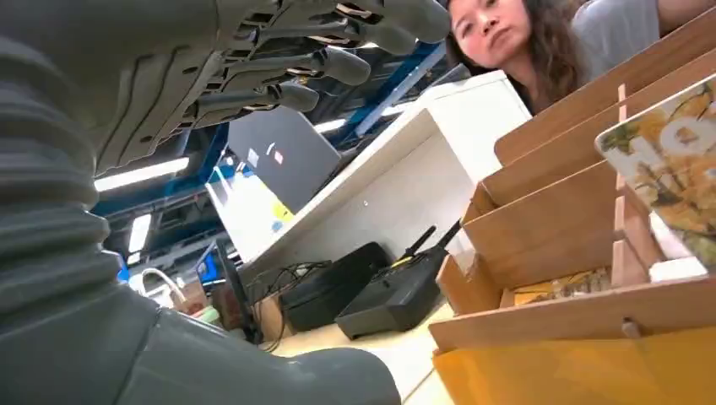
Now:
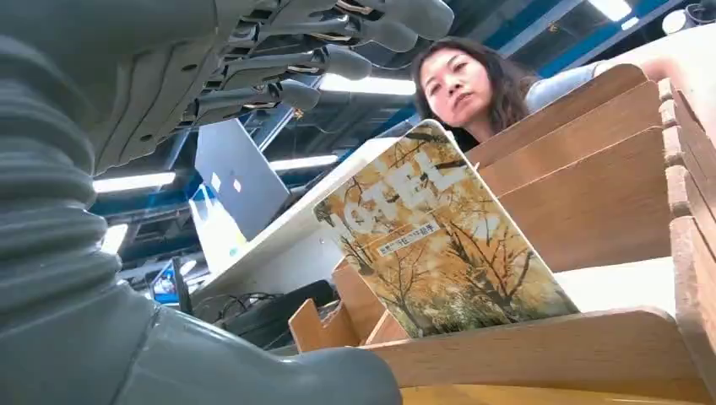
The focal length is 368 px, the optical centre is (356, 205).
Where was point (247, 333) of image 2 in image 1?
[308, 303]
